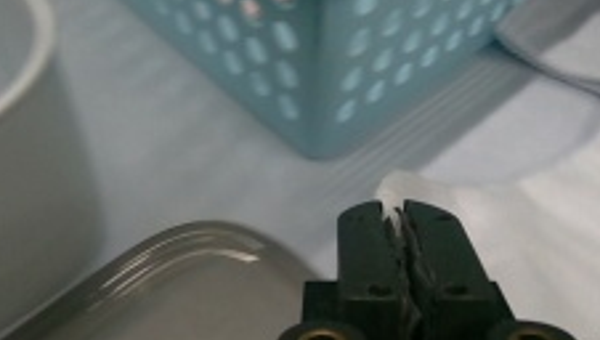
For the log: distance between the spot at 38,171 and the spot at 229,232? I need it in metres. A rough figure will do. about 0.07 metres
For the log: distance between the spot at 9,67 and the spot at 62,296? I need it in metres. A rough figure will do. about 0.08 metres
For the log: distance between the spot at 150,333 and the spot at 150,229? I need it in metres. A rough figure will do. about 0.04 metres
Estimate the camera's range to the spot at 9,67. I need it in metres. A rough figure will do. about 0.20 metres
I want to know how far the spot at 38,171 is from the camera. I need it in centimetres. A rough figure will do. about 14 centimetres
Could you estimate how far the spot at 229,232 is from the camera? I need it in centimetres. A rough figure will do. about 19 centimetres
